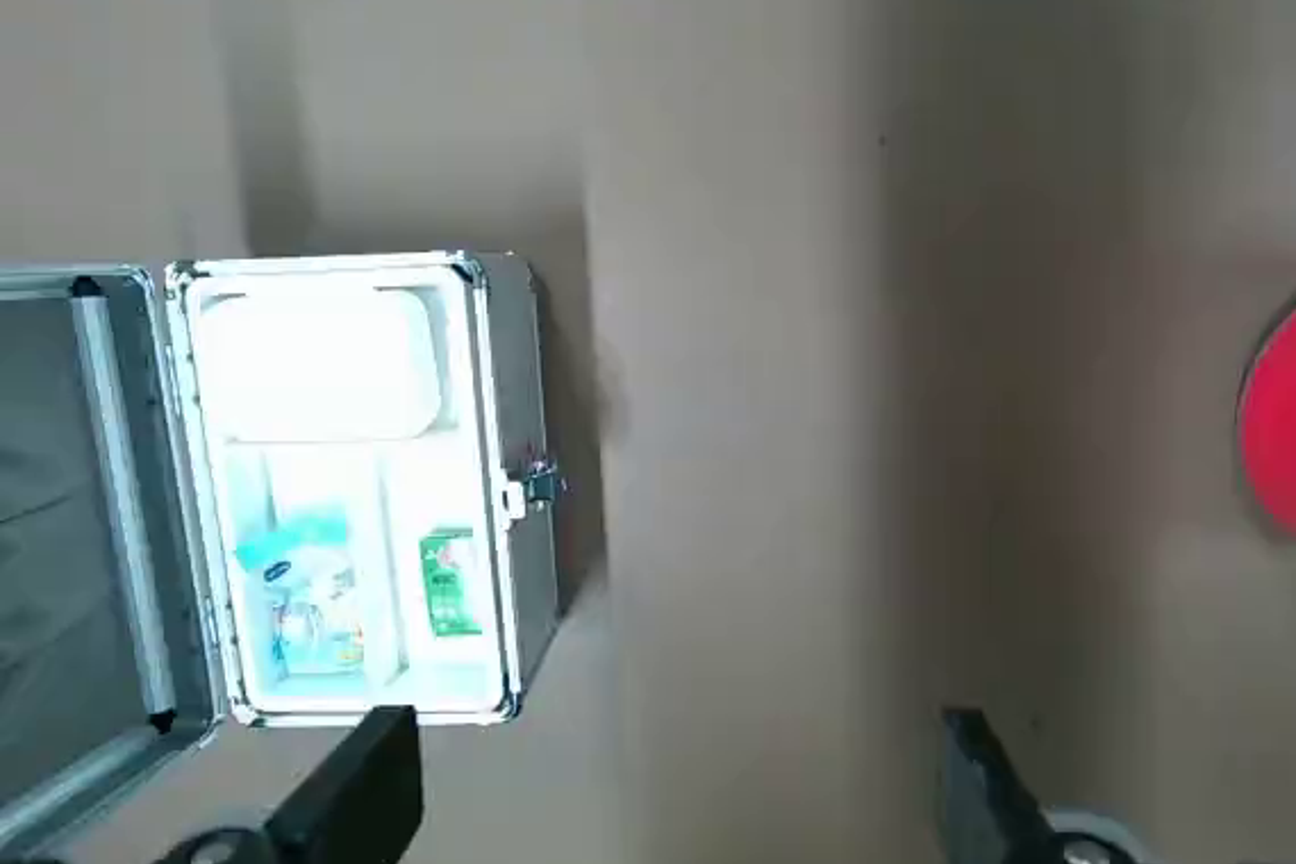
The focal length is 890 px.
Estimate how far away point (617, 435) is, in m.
0.568
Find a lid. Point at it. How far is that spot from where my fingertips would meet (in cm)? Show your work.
Where the fingertips would meet: at (684, 721), depth ≈ 15.6 cm
Lid: at (108, 694), depth ≈ 44.0 cm
Forward = object depth − fingertip depth = 44.0 − 15.6 = 28.4 cm
Right of the fingertips ≈ -30.6 cm
Down from the fingertips ≈ 8.0 cm
Total distance = √(forward² + right² + down²) = √(28.4² + (-30.6)² + 8.0²) = 42.5 cm
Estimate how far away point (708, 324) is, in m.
0.553
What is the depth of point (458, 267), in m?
0.436
